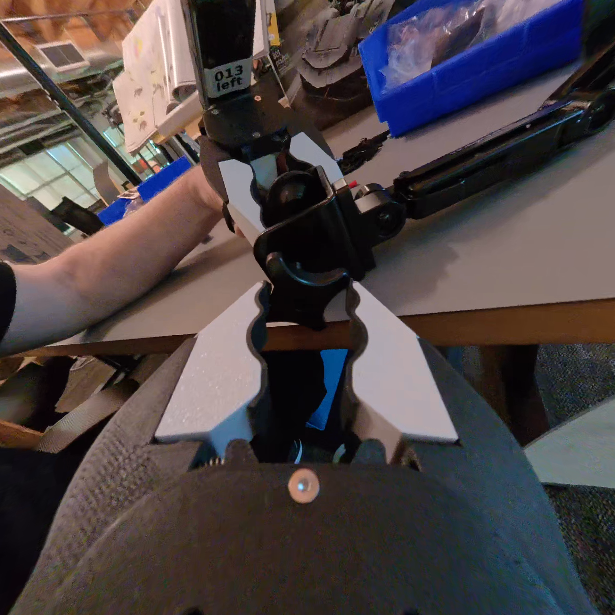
Pixel (226, 220) vs pixel (76, 289): is the first one nearer the camera? True or false?
true

Can you tell how much farther the camera is from pixel (579, 520) than from pixel (426, 91)? Tell me briefly.
Around 0.248m deeper.

Please tell me the depth of pixel (181, 202) as seen from the camera. Answer in a sentence.
It's 0.310m away.

Compare the depth of pixel (221, 294) and pixel (273, 276); which is closer to the camera? Answer in a sentence.
It looks like pixel (273, 276) is nearer.

